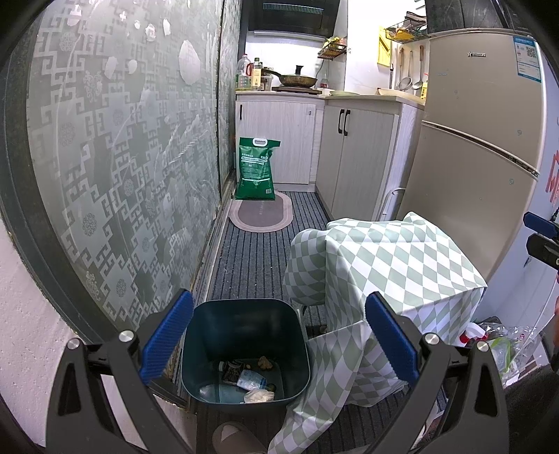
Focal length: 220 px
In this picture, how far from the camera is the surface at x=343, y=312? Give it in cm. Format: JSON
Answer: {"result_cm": 29.2}
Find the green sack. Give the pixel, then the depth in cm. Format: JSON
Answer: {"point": [257, 169], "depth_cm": 137.3}
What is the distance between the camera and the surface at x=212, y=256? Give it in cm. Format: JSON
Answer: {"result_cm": 84.9}
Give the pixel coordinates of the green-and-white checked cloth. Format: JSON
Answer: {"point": [384, 273]}
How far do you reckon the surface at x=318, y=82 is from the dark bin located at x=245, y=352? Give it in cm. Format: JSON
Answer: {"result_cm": 196.8}
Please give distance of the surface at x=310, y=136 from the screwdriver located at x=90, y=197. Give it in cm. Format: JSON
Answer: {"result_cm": null}
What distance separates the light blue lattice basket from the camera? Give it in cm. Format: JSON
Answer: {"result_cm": null}
